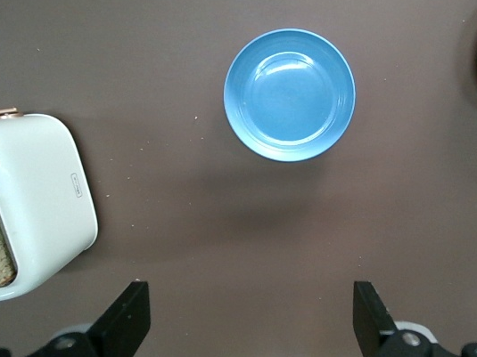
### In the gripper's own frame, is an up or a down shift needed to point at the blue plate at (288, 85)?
up

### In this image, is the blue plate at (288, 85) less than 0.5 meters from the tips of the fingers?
Yes

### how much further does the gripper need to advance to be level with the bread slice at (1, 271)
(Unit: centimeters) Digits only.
23.3

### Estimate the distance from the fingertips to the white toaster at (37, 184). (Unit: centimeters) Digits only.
40.7

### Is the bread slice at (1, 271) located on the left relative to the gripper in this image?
Yes

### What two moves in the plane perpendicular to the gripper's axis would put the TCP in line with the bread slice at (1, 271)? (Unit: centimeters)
31.3 left, then 9.4 down

